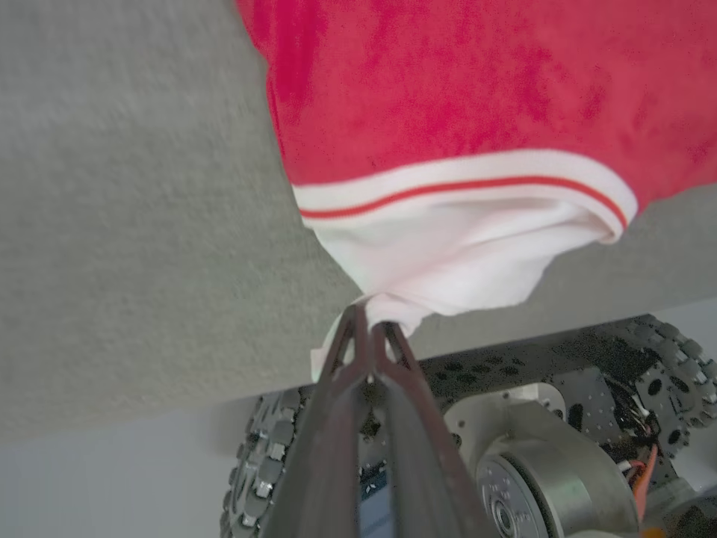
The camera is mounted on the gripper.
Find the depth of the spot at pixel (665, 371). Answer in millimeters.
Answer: About 477 mm
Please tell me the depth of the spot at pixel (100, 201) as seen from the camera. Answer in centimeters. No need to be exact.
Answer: About 14 cm
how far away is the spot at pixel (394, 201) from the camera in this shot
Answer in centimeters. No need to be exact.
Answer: About 13 cm
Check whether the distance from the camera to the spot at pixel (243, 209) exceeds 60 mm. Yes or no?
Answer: Yes
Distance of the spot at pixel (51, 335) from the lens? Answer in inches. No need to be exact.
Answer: About 6 in
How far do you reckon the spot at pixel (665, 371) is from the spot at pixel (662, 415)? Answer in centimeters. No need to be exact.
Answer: About 7 cm
